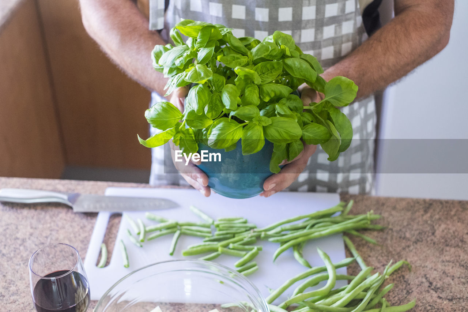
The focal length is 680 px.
1. Which is farther away in this picture, the teal ceramic pot or the white cutting board?
The white cutting board
2. How long is the basil plant at pixel (247, 94) please? No need to be exact.
10 in
3. Before I go further, how long is the white cutting board? No need to be exact.
17 in
4. Which is at less depth: the basil plant at pixel (247, 94) or the pile of green beans at pixel (340, 296)?
The basil plant
